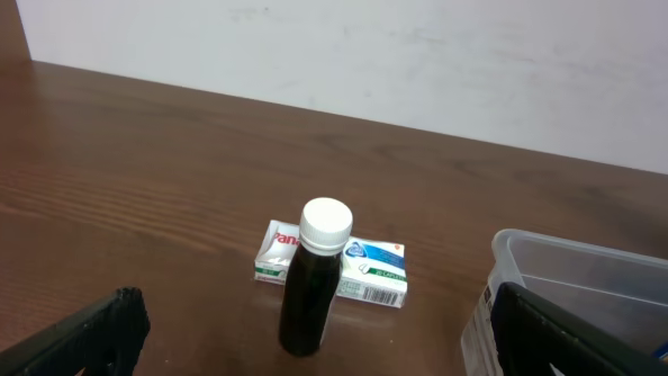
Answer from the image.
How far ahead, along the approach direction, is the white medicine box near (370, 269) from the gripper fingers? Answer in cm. approximately 15.4 centimetres
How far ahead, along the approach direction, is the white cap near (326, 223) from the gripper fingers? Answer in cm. approximately 10.2 centimetres
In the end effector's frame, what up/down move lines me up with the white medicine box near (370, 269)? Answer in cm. 12.1 centimetres down
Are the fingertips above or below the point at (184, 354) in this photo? above
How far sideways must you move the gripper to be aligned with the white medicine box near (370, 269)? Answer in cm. 4.8 centimetres right
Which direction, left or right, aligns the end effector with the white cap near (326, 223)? right
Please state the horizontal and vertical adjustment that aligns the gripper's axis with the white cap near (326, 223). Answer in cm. 1.0 centimetres right and 4.3 centimetres down
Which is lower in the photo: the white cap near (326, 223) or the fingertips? the fingertips
